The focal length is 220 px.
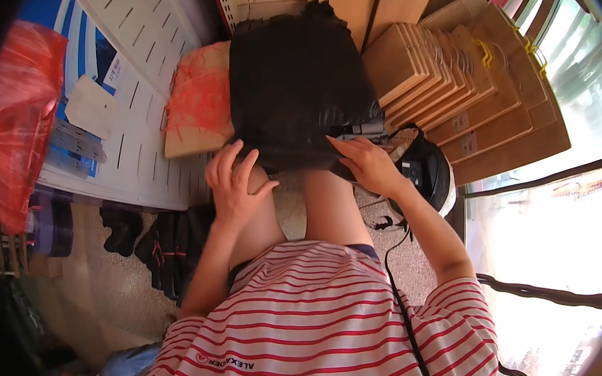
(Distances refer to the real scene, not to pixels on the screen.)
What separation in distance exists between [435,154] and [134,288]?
1593 millimetres

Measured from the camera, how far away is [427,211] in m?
0.326

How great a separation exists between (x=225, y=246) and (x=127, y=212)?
0.768m

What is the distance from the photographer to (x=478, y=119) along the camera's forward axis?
21.88 inches

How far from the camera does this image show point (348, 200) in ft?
1.706

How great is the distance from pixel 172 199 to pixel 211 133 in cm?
27.7

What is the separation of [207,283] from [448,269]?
0.438 metres

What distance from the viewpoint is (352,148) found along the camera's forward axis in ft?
1.201

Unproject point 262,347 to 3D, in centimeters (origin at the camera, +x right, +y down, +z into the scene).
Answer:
(-4.2, 16.8, 18.1)

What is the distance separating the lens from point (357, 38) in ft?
2.398

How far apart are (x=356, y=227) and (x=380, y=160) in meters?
0.224

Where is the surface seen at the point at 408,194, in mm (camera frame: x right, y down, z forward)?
(182, 13, 337)

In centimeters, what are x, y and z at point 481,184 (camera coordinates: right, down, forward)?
(98.2, -0.2, 89.1)

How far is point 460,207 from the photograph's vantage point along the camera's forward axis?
0.846 metres

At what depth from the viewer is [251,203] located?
0.374 m

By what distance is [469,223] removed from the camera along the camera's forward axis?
82.6cm

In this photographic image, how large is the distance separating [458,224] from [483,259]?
231 mm

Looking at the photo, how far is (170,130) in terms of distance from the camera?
558mm
